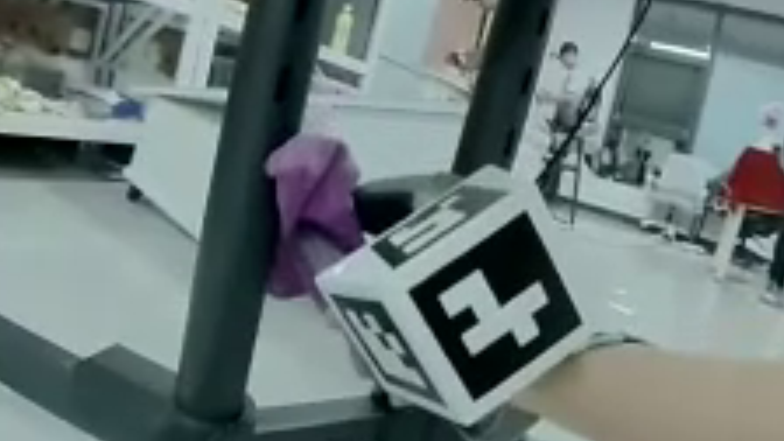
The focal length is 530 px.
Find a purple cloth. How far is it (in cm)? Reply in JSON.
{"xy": [316, 176], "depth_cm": 31.7}
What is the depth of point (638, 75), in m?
5.361
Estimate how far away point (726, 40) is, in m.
4.868
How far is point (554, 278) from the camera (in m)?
0.181
